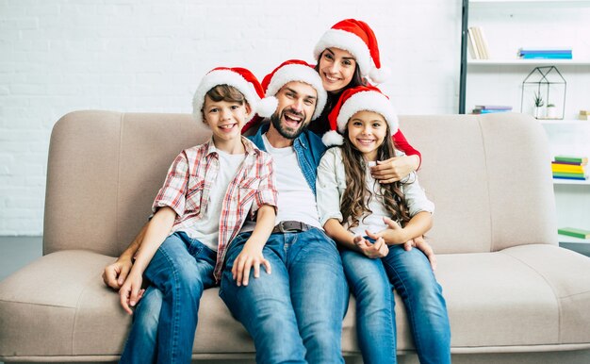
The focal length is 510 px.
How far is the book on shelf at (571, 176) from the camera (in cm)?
362.3
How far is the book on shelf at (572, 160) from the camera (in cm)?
363.7
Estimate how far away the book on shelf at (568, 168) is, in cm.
362.9
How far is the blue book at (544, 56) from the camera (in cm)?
362.5
